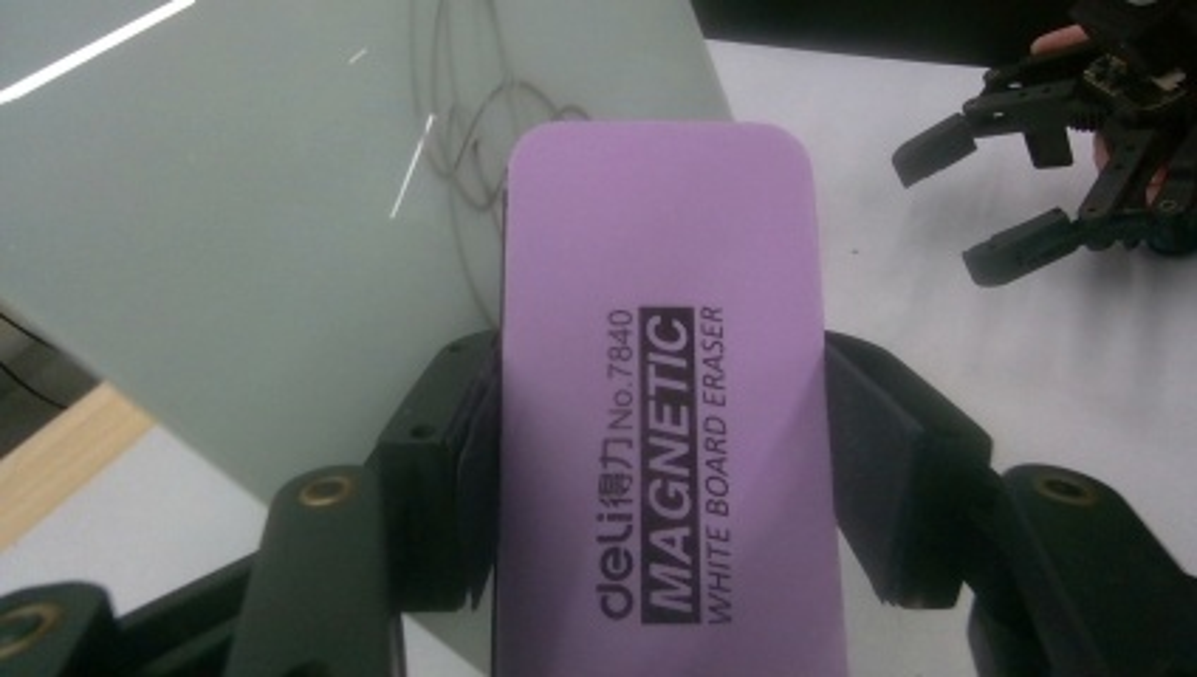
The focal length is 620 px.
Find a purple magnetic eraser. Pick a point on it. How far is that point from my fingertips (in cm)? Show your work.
Where the fingertips would meet: at (651, 379), depth ≈ 11.4 cm
Purple magnetic eraser: at (670, 565), depth ≈ 7.7 cm
Forward = object depth - fingertip depth = 7.7 - 11.4 = -3.7 cm
Right of the fingertips ≈ -0.1 cm
Down from the fingertips ≈ 2.1 cm
Total distance = √(forward² + right² + down²) = √((-3.7)² + (-0.1)² + 2.1²) = 4.3 cm
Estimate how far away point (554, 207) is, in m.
0.09
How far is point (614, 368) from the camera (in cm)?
8.1
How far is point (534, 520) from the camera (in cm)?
7.8
